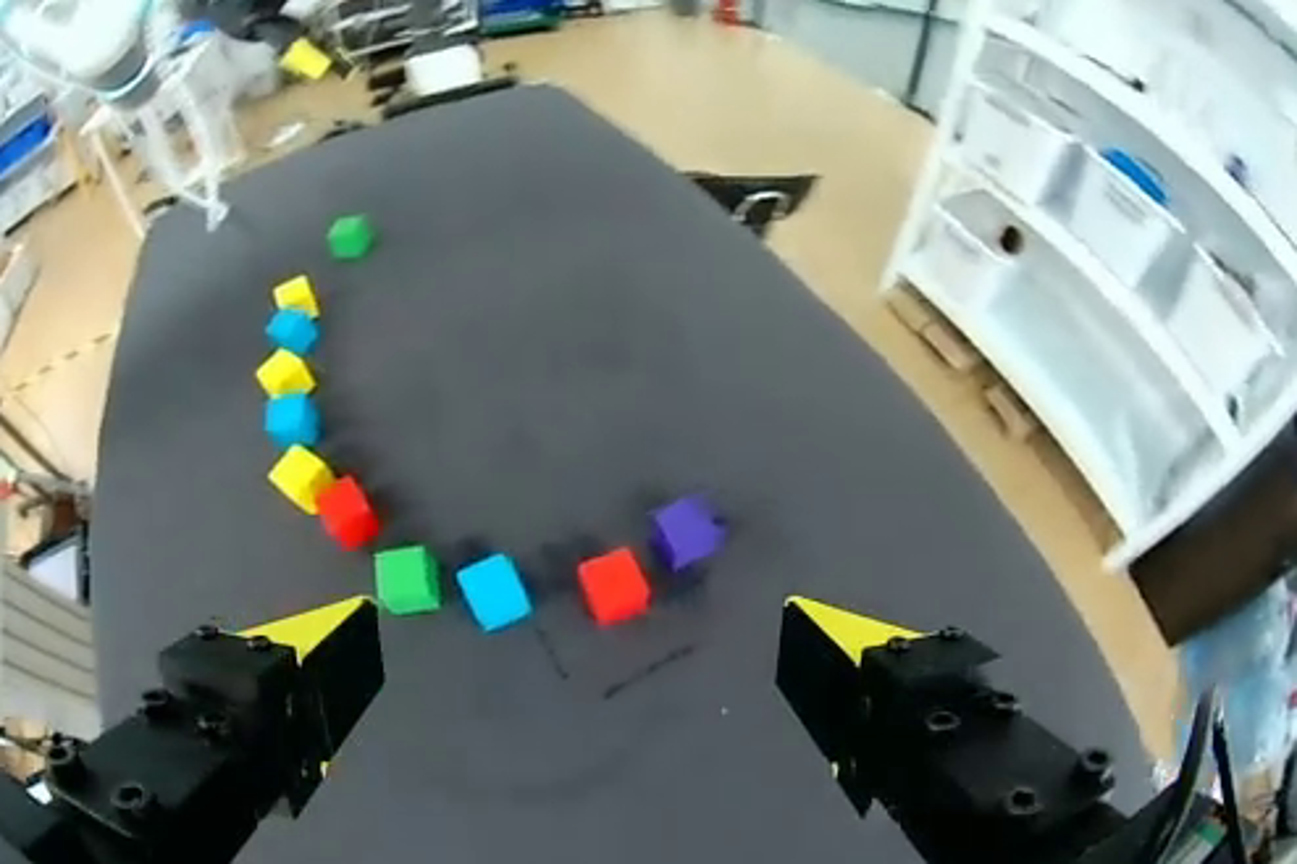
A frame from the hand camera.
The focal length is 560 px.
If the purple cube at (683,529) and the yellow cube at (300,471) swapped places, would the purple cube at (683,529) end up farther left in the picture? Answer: yes
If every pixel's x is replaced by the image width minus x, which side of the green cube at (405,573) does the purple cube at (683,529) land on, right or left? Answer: left
